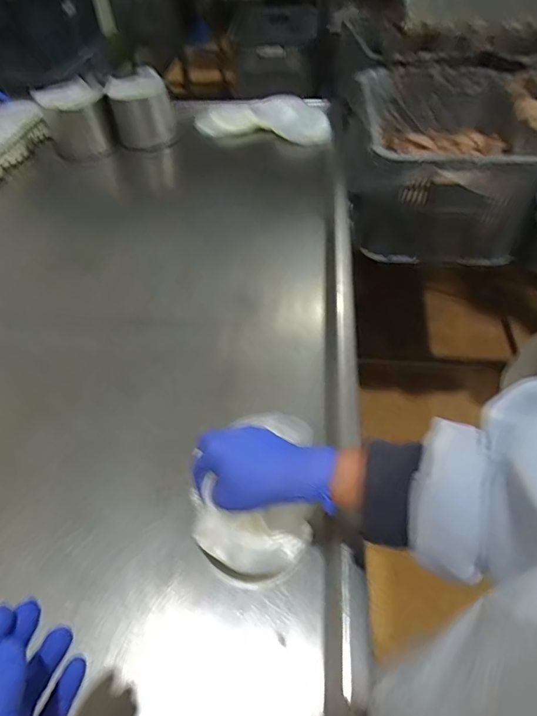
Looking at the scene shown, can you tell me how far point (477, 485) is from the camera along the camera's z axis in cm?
32.3

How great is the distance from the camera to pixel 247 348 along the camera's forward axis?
2.101 feet

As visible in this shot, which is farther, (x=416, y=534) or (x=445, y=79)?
(x=445, y=79)

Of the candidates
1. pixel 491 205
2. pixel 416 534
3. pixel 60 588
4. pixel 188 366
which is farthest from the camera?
pixel 491 205

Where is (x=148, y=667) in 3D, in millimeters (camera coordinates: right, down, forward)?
(-102, 263, 382)

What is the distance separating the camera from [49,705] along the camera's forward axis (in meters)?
0.252

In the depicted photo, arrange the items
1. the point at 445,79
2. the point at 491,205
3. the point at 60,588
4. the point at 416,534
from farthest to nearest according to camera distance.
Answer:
the point at 445,79 → the point at 491,205 → the point at 60,588 → the point at 416,534

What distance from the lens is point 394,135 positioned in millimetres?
1238

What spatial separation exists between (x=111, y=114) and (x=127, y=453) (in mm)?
788

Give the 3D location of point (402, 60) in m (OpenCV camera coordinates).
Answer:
(0.355, -0.784, 1.187)

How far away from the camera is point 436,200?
36.39 inches

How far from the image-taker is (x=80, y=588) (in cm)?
42.3

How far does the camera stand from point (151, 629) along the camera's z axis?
40.1cm

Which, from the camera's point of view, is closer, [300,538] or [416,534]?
[416,534]

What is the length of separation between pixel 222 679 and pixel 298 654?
0.220ft

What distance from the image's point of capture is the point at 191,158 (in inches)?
40.70

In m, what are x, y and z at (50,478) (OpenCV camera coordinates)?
(-0.239, 0.132, 0.493)

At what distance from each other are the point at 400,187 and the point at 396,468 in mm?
715

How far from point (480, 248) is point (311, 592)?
0.886m

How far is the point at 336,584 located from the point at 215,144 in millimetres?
975

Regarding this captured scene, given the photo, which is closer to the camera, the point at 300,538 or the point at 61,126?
the point at 300,538

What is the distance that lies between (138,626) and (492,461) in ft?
1.092

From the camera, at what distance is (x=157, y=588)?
423mm
